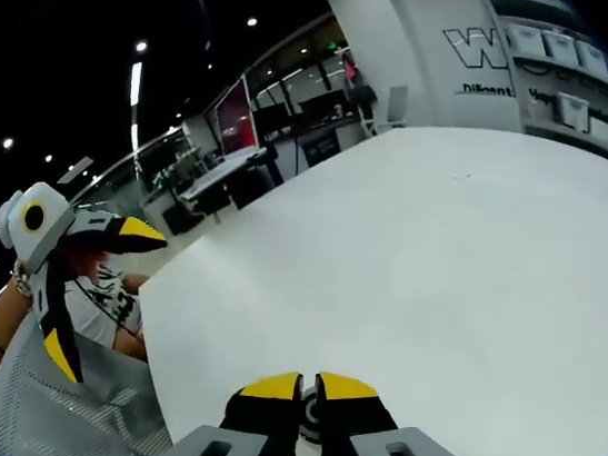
From the lens, the spot at pixel (207, 264) is about 409 millimeters away.
The range from the camera to the spot at pixel (357, 355) is 168 millimeters.
The wheel at (308, 415) lies at roughly 118 millimeters from the camera.
